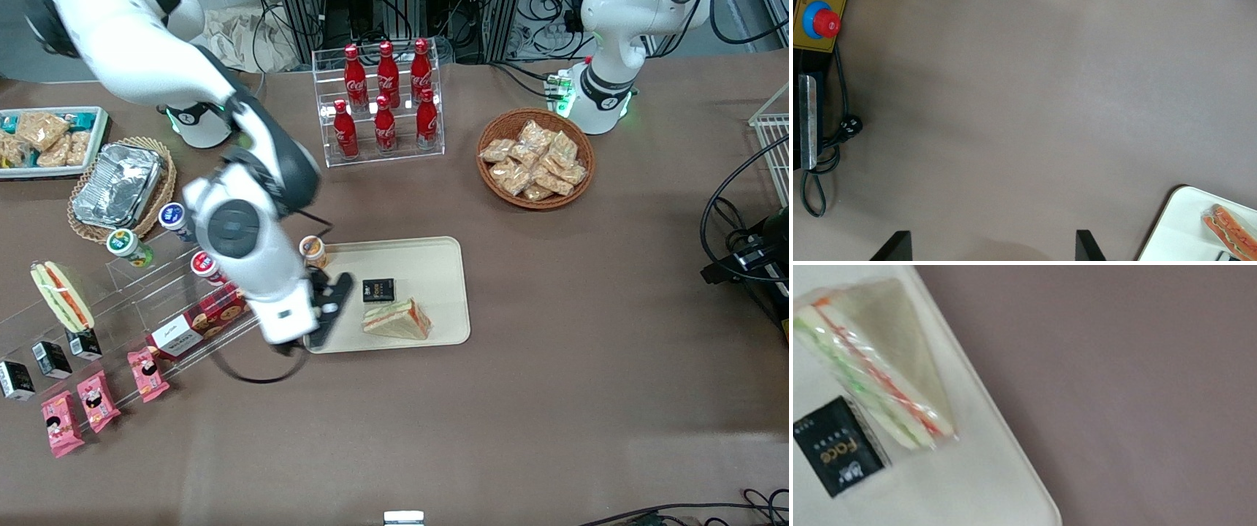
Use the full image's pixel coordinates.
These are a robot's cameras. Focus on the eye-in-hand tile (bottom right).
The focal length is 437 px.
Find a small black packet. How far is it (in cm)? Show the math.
Pixel: (835, 447)
Endpoints: (817, 409), (860, 481)
Apparent span = sqrt((860 - 817)**2 + (481 - 409)**2) = 84 px
Actual span ~ 7.1 cm
Distance = focal length * actual span / apparent span = 437 * 7.1 / 84 = 36.9 cm
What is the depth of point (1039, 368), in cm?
39.7
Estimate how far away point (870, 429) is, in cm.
38.7
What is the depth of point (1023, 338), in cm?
39.4
